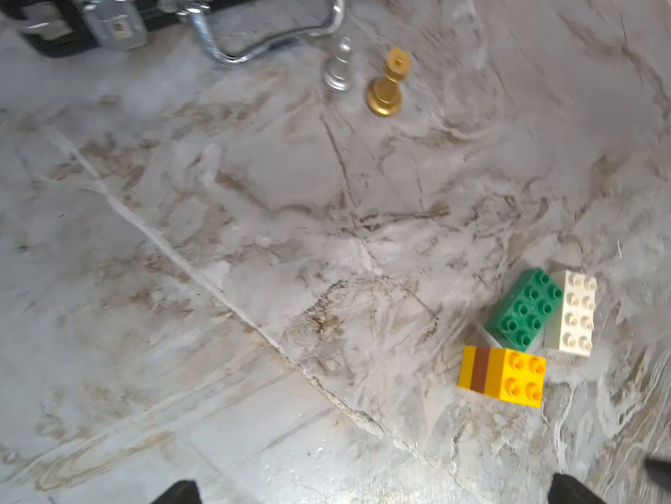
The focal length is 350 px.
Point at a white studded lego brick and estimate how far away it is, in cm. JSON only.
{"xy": [571, 323], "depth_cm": 29.2}
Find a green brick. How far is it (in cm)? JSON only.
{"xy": [532, 299], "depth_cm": 28.3}
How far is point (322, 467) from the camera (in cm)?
25.5
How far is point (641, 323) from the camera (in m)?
0.341
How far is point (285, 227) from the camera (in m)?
0.261
